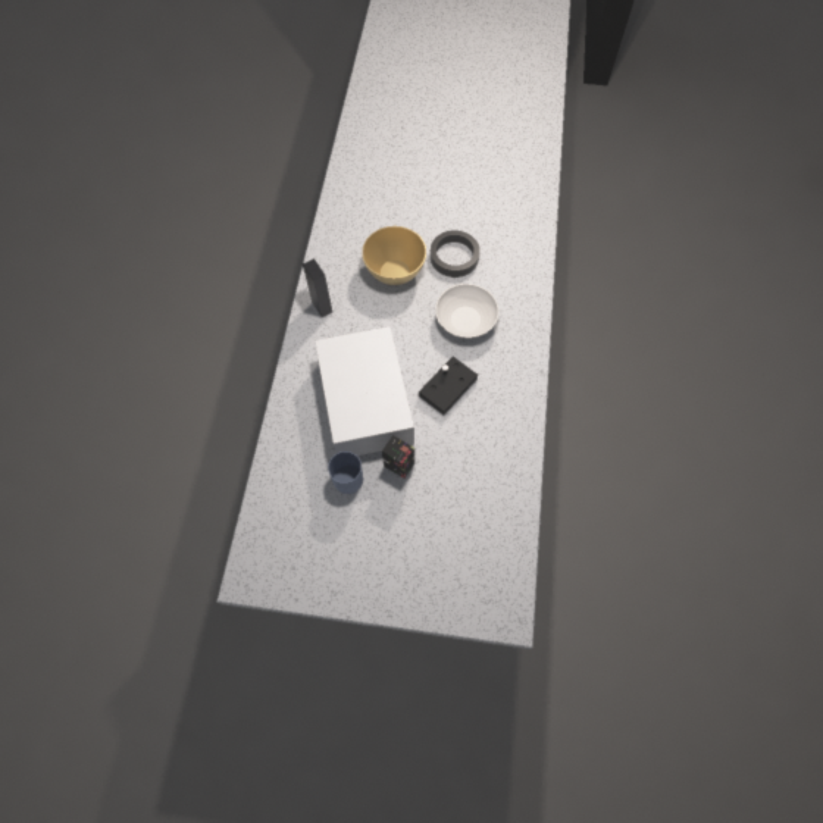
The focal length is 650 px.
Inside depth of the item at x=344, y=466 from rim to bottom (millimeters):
63
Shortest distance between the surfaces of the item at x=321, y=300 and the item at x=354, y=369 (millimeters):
95
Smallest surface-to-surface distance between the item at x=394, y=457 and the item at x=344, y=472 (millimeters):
38
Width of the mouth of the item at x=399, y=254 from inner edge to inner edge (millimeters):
120
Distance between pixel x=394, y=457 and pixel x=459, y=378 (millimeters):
217
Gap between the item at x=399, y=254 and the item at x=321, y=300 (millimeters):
90
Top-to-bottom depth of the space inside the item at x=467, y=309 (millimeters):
33
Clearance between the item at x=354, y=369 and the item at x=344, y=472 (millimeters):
12
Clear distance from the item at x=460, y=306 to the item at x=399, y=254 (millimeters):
61
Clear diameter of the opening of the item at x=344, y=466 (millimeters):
53
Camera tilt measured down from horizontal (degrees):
66
